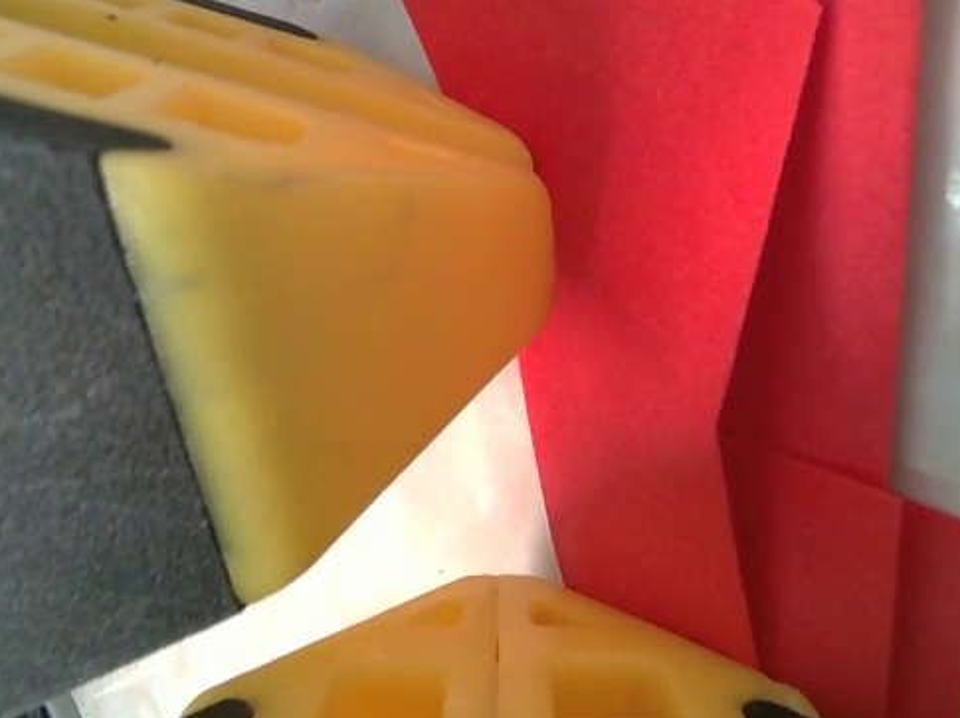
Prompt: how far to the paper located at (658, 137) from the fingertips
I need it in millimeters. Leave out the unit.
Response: 58

